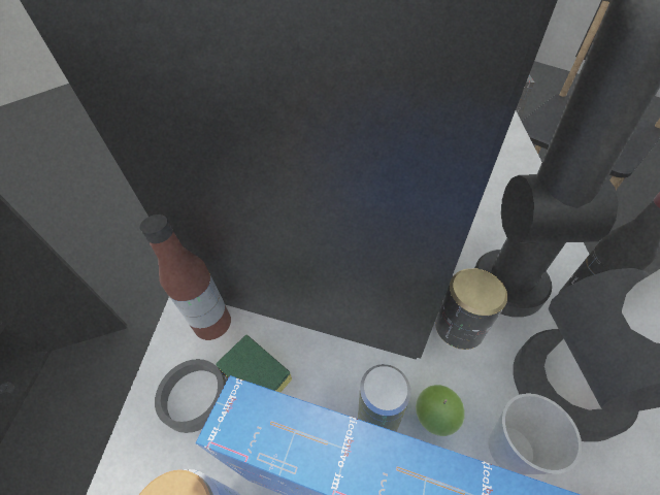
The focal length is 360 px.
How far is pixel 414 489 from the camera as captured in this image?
0.851ft

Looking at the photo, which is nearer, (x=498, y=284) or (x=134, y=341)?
(x=498, y=284)

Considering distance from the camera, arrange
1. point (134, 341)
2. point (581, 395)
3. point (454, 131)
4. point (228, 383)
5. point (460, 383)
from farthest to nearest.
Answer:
point (134, 341) → point (460, 383) → point (581, 395) → point (228, 383) → point (454, 131)

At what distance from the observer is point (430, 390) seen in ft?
1.483

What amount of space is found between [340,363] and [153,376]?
27.7cm

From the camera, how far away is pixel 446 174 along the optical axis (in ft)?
0.912

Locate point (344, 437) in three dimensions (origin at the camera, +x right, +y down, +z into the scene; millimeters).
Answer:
(12, 150, 283)

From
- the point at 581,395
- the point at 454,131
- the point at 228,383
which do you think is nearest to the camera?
the point at 454,131

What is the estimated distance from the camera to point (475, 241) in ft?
2.196

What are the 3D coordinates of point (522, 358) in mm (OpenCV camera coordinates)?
(263, 152, 489)

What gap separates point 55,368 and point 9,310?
0.976 ft

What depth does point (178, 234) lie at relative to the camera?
477mm

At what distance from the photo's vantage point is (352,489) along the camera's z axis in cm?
26.1

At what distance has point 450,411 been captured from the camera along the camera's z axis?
42.9 centimetres

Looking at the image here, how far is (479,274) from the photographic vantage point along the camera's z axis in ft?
1.601

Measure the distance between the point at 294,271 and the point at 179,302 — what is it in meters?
0.162

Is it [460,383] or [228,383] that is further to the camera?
[460,383]

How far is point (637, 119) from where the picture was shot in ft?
1.143

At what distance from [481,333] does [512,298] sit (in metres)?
0.098

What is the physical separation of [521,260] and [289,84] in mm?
410

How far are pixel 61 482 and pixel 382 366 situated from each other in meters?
1.292

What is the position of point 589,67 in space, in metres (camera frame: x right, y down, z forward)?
(0.250, -0.174, 0.345)
